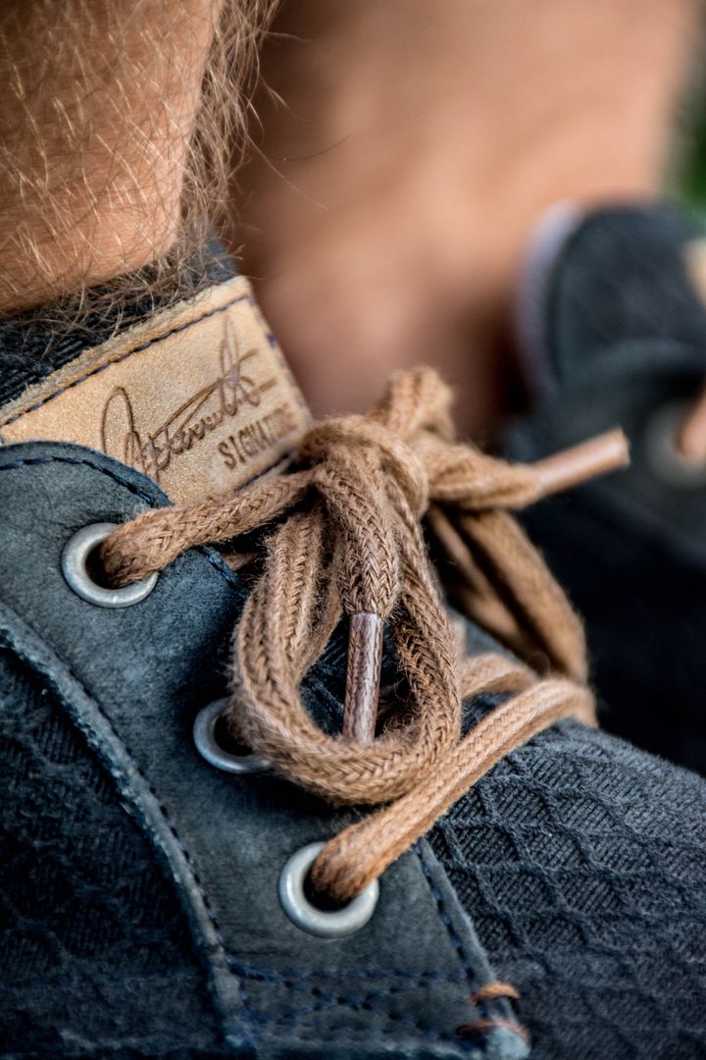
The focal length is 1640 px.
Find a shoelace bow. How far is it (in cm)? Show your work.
Position in the image: (393, 594)
Endpoints: (355, 895), (401, 373)
Size in the image = √((401 − 355)² + (895 − 373)²) = 524 px
True size ≈ 6.2 cm
Depth = focal length × true size ÷ size in the image = 1640 × 6.2 ÷ 524 = 19.4 cm
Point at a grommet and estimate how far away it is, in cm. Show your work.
Position in the image: (310, 911)
Endpoints: (280, 873), (363, 927)
Size in the image = √((363 − 280)² + (927 − 873)²) = 99 px
True size ≈ 1.1 cm
Depth = focal length × true size ÷ size in the image = 1640 × 1.1 ÷ 99 = 18.2 cm
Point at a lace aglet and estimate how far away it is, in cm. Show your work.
Position in the image: (363, 676)
Endpoints: (358, 742), (368, 611)
Size in the image = √((368 − 358)² + (742 − 611)²) = 131 px
True size ≈ 1.5 cm
Depth = focal length × true size ÷ size in the image = 1640 × 1.5 ÷ 131 = 18.8 cm
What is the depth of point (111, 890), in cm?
18.0
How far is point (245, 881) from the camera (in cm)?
17.9
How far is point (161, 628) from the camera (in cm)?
18.8
